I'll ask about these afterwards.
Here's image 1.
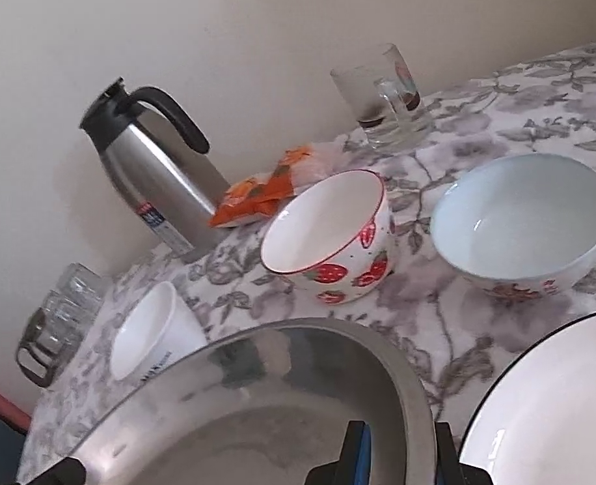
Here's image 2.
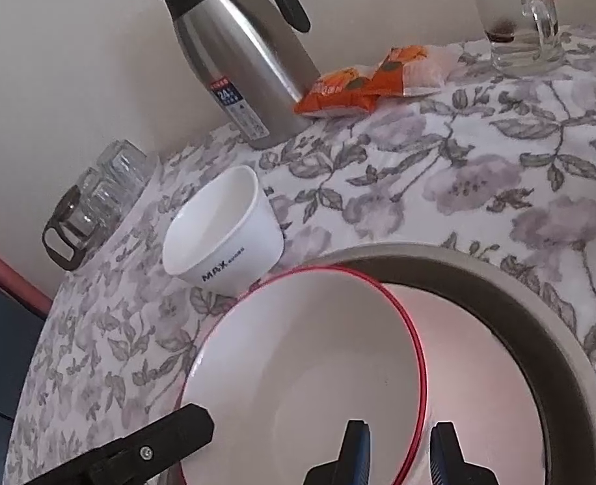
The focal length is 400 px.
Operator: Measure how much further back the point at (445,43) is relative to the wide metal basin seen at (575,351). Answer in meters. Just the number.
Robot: 0.371
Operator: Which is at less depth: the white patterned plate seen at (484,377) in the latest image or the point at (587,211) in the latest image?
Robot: white patterned plate seen at (484,377) in the latest image
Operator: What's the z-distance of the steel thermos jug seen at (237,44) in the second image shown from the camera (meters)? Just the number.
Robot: 0.423
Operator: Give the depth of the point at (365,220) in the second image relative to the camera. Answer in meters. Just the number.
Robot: 0.325
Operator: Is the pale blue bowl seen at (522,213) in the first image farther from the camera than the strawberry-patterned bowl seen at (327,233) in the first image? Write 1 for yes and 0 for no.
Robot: 0
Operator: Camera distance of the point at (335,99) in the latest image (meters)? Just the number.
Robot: 0.436
